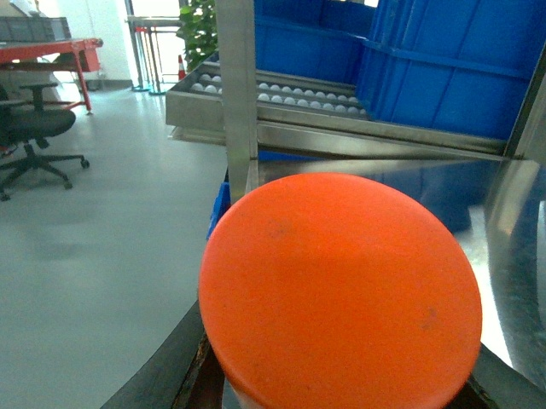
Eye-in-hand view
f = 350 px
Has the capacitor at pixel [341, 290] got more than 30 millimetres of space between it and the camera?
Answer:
Yes
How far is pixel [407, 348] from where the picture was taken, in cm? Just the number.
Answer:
6.0
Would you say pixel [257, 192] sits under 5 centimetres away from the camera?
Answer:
No
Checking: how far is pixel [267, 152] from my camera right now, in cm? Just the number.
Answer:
76.6
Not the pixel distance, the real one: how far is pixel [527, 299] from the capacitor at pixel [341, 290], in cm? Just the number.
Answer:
42.5
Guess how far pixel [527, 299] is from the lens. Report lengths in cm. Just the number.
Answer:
38.3
